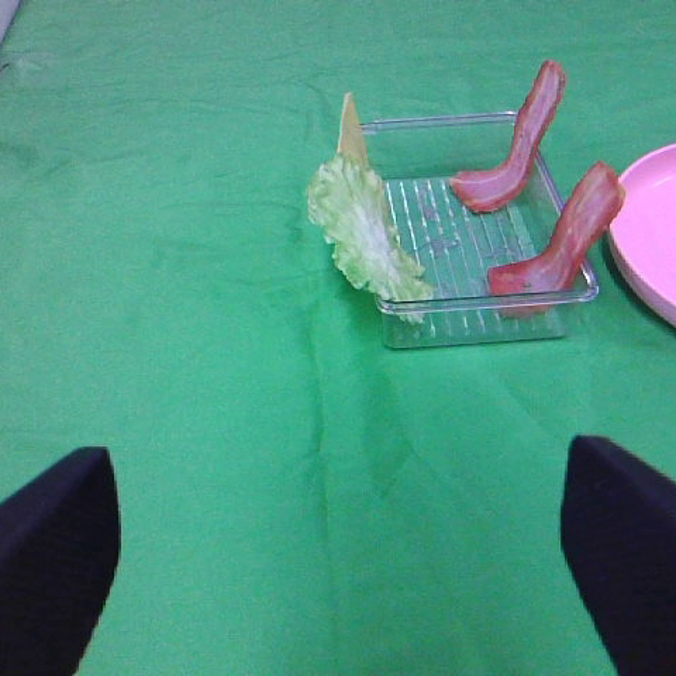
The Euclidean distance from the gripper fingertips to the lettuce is 333 millimeters.
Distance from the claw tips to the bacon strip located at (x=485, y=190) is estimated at 450 millimeters.
